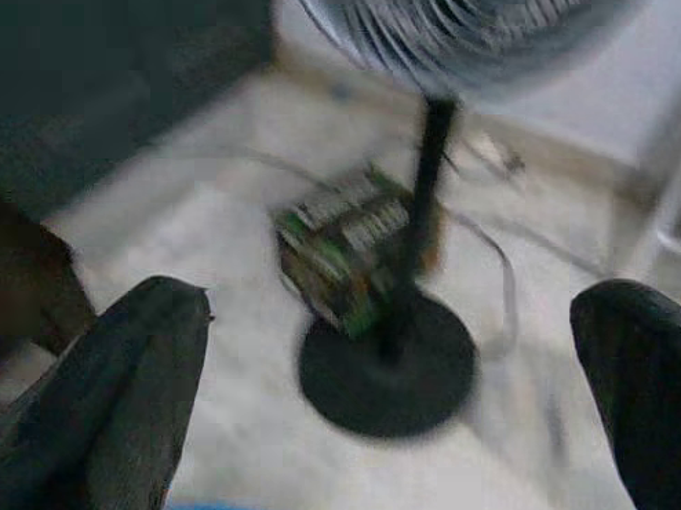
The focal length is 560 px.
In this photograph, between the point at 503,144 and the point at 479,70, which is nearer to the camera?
the point at 479,70

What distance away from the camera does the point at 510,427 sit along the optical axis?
0.806 meters

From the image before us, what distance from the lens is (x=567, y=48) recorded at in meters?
0.350

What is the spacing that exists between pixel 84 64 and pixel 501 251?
790 mm

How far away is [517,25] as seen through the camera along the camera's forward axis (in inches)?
14.11

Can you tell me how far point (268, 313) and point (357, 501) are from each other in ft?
1.067

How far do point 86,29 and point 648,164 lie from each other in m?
1.044

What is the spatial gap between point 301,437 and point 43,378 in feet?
2.524

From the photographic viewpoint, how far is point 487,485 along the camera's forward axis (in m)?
0.751

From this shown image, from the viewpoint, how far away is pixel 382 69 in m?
0.398

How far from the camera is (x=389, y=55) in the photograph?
0.395 metres

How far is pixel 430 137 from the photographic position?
56.3cm

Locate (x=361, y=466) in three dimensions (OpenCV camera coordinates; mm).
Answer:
(29, 292, 771)

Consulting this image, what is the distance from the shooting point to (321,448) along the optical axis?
2.581 ft

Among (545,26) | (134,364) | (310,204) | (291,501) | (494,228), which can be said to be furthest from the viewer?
(494,228)

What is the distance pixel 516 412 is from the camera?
0.821 meters

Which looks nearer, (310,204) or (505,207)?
(310,204)

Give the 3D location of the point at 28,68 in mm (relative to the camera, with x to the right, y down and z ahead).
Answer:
(-486, -291, 889)

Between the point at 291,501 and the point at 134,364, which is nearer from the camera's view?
the point at 134,364

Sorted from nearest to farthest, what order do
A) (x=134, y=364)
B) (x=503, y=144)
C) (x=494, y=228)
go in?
(x=134, y=364), (x=494, y=228), (x=503, y=144)

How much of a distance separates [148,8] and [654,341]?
111.9cm

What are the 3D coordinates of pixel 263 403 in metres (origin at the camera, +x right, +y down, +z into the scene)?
(-0.112, 0.218, 0.826)

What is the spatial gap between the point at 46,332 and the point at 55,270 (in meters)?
0.059
